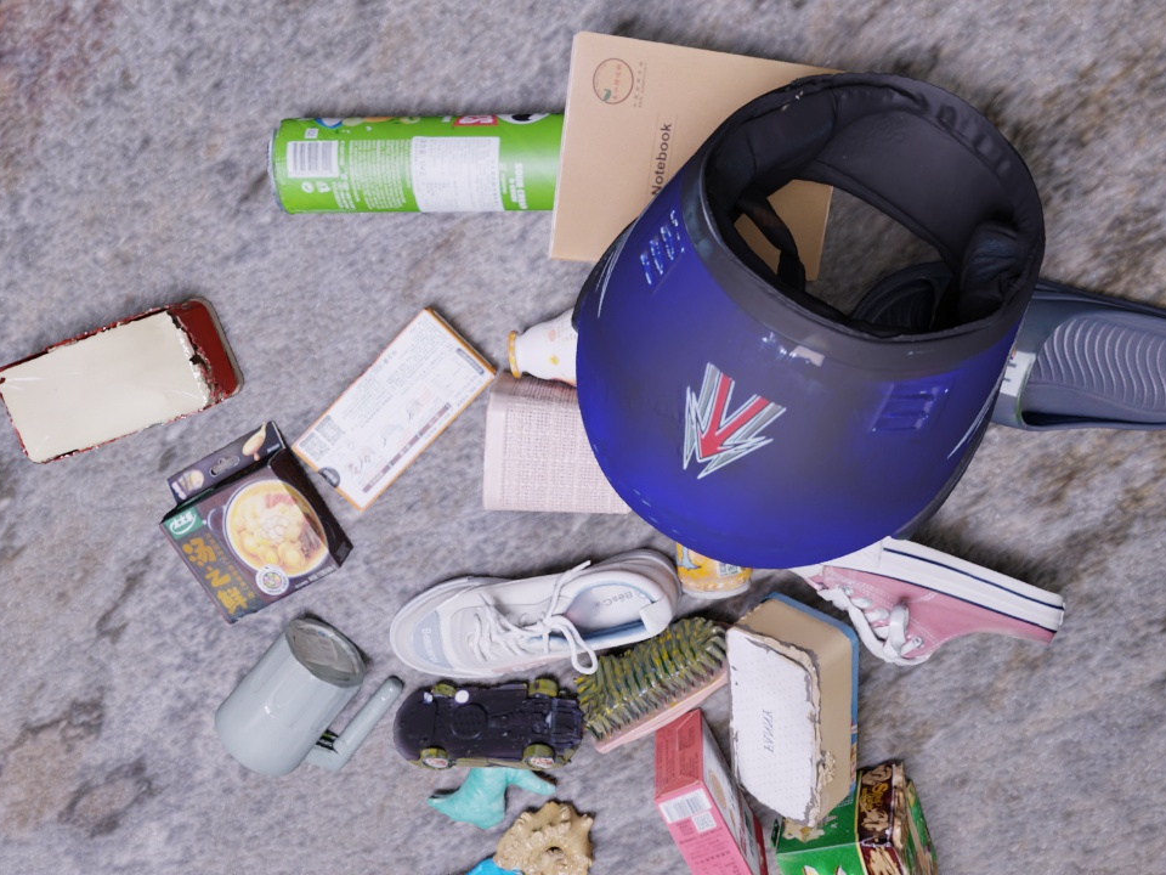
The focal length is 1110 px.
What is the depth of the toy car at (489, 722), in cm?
91.7
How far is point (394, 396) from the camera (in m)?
0.845
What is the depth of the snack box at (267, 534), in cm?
90.3
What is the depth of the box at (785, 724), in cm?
84.6
